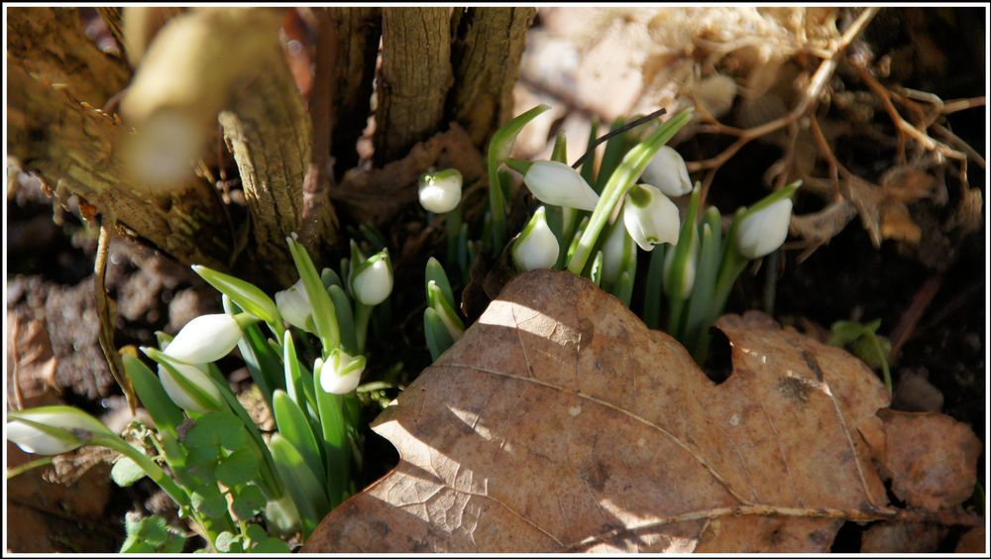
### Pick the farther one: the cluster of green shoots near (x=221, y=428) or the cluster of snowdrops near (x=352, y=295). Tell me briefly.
The cluster of snowdrops is further away.

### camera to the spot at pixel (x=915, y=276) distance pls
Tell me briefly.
I'd estimate 24.6 cm.

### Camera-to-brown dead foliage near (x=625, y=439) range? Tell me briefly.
The depth is 19.2 cm.

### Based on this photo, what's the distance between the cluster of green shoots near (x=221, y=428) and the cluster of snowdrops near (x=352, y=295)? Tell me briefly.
roughly 3.9 cm

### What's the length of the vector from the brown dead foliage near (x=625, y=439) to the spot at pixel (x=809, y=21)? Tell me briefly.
It's about 11.5 cm.

